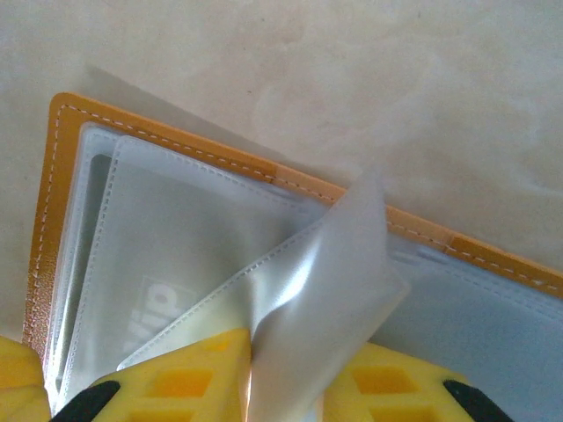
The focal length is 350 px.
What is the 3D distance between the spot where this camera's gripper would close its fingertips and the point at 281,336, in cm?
1.2

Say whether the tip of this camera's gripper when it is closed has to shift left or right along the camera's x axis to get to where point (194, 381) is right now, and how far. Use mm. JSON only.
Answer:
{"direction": "left", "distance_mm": 18}

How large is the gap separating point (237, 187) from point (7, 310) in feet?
0.317

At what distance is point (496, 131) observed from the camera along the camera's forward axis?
0.075 metres

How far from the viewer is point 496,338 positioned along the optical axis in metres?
0.078

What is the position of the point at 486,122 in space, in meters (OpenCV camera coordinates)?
(0.045, -0.020, 0.075)

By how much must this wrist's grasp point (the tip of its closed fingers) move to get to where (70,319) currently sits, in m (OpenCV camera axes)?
(-0.061, -0.006, 0.004)

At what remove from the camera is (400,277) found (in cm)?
7.7

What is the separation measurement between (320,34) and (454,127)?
1.44 inches

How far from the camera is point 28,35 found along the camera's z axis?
0.311 ft

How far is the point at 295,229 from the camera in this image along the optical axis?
8.2 centimetres

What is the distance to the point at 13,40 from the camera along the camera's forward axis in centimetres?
9.6

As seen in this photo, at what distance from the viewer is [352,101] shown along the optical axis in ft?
0.262

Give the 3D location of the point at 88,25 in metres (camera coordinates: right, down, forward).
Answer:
(-0.051, -0.050, 0.091)

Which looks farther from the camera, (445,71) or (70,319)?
(70,319)

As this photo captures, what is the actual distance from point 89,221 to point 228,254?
0.038 metres

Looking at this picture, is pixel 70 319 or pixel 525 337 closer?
pixel 525 337

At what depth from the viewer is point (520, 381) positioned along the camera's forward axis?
79mm

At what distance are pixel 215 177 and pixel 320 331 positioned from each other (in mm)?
43

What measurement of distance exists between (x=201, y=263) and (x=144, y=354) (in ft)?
0.111

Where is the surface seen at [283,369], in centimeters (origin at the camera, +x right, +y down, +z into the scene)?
(0.0, 3.8, 8.5)

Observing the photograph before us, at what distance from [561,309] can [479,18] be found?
0.216 ft

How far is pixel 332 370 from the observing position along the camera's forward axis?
0.070 metres
